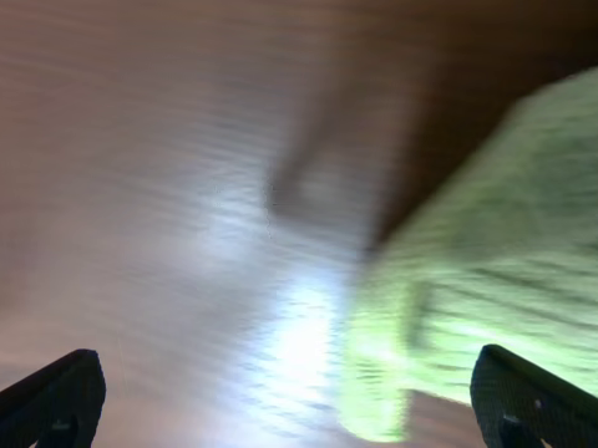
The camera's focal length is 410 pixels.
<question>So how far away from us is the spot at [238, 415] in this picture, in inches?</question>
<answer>6.9 in.</answer>
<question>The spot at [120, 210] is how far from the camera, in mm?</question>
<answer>152 mm.</answer>
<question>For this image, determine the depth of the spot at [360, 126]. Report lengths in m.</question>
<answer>0.123 m.</answer>
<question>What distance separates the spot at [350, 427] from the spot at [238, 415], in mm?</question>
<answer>48 mm.</answer>
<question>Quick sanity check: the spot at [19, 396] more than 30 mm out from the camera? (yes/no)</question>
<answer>Yes.</answer>
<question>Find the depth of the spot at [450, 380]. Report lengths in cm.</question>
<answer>14.1 cm.</answer>
